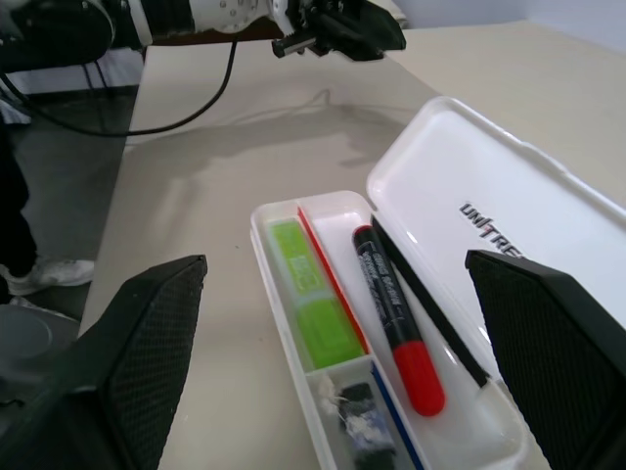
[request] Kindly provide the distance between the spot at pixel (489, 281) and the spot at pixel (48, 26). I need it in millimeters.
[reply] About 338 millimeters.
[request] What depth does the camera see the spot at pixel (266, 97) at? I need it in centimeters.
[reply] About 46.4 centimeters.
